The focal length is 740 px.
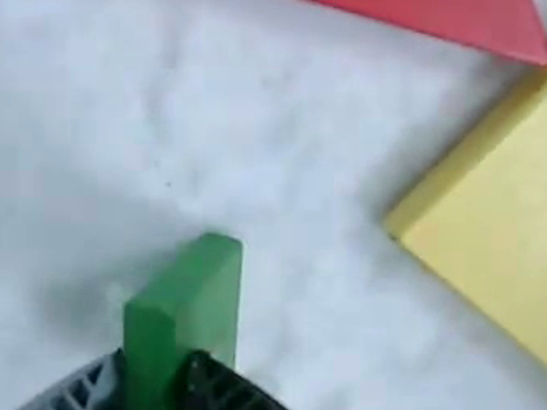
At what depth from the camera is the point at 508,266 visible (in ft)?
0.457

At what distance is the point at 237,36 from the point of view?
12.6cm

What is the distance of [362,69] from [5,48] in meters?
0.060

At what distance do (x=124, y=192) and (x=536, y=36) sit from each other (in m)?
0.072

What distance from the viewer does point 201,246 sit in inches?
5.33

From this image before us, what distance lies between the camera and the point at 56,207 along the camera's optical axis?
13.3cm

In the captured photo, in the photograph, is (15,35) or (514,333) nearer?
(15,35)

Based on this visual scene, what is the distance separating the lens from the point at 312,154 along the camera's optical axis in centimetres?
13.6

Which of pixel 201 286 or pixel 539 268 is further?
pixel 539 268

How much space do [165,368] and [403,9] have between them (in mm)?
66

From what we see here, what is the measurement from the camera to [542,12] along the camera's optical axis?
13.1 cm

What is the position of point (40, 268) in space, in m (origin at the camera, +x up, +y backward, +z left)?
(-0.012, -0.137, 0.044)

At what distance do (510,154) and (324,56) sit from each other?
3.5 centimetres

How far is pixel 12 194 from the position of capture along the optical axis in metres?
0.131

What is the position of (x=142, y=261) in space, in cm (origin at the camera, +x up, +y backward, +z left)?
(-1.1, -13.9, 2.5)

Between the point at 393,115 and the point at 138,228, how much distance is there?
50 mm

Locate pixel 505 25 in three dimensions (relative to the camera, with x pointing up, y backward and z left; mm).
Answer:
(27, -122, -35)

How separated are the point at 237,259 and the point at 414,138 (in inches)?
1.50

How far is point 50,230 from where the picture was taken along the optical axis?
0.135m

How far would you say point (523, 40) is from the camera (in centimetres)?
12.3
